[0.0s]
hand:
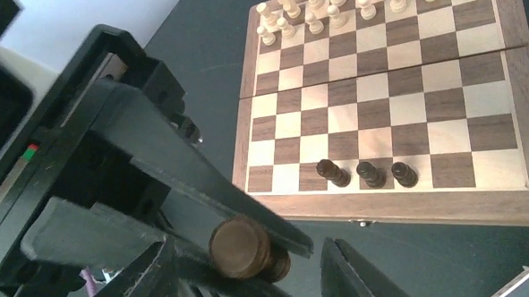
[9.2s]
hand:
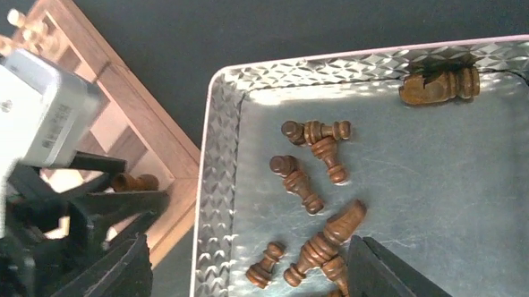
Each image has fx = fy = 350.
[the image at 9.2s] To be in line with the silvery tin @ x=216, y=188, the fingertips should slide 0.019 m to the left.
